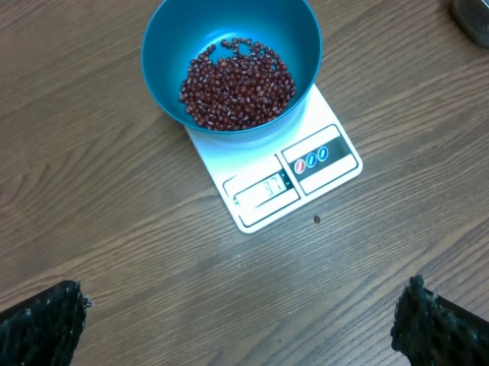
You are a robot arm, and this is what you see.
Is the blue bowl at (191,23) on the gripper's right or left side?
left

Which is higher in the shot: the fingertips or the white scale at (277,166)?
the white scale at (277,166)

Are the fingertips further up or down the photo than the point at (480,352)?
up

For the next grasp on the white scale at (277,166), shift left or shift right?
right

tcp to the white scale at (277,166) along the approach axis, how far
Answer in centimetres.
26.2

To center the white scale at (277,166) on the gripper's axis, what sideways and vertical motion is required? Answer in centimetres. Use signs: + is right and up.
(3.4, -6.9)

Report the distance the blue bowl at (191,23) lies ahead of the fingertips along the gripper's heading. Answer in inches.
12.6

